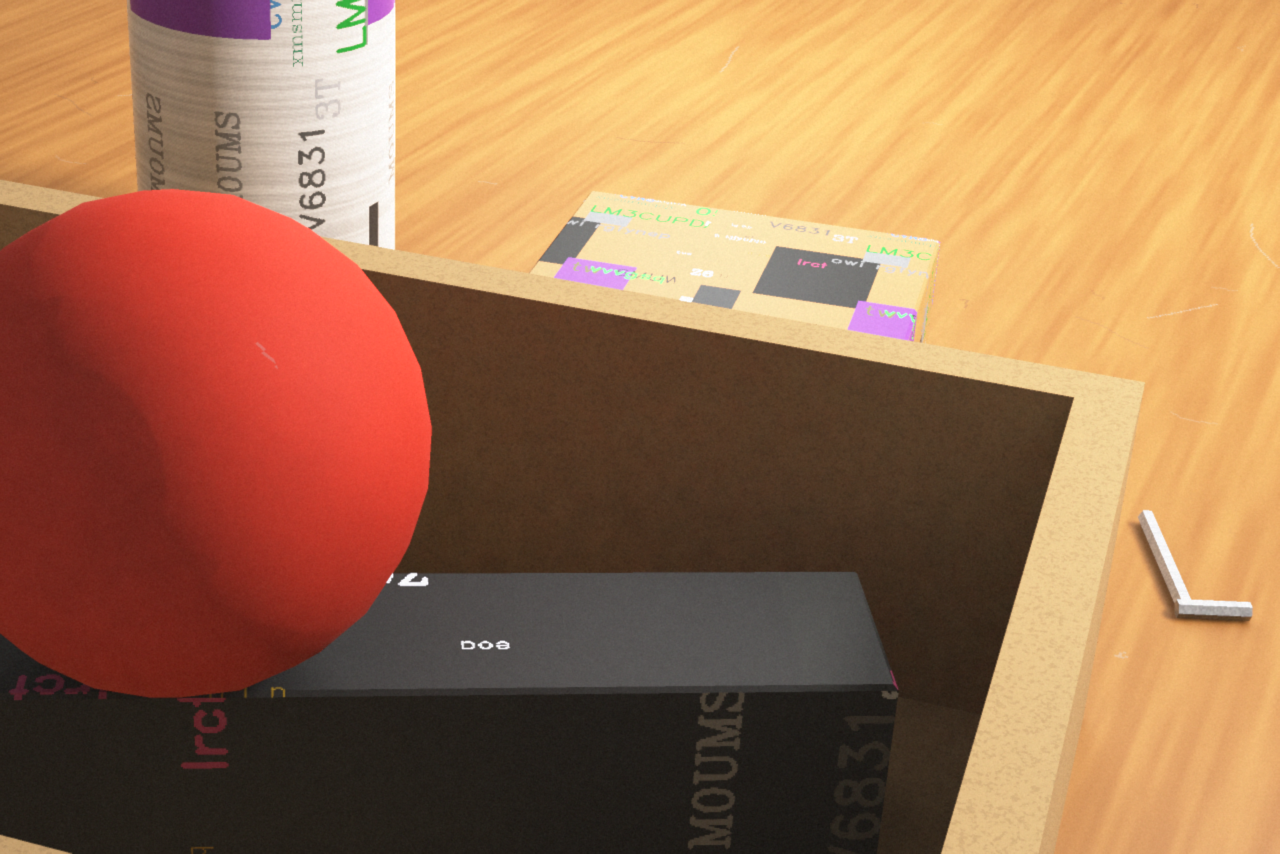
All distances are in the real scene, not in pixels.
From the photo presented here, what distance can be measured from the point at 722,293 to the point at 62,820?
20.2cm

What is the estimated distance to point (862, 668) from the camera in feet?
1.151

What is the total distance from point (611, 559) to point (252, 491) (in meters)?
0.147

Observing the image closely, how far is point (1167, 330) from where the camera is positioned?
1.959 ft

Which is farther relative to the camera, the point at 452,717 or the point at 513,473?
the point at 513,473

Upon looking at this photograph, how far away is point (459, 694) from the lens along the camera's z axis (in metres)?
0.339

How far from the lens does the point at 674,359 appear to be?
0.406m

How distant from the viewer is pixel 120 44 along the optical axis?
30.34 inches

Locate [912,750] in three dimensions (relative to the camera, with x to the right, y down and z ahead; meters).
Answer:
(0.052, 0.062, 0.408)

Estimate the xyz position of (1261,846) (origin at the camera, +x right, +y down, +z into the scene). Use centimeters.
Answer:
(11.5, 7.8, 39.3)

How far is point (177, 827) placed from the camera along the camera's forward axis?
0.346 meters

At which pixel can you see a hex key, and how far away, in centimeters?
[1178,586], 46.7 centimeters

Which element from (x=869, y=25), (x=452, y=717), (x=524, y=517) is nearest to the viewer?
(x=452, y=717)

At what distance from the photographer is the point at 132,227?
30.3 centimetres

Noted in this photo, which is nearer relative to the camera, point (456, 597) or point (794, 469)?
point (456, 597)

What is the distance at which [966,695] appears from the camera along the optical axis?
41.9cm

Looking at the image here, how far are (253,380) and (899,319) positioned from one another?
0.702 feet

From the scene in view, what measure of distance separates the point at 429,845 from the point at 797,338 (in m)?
0.118
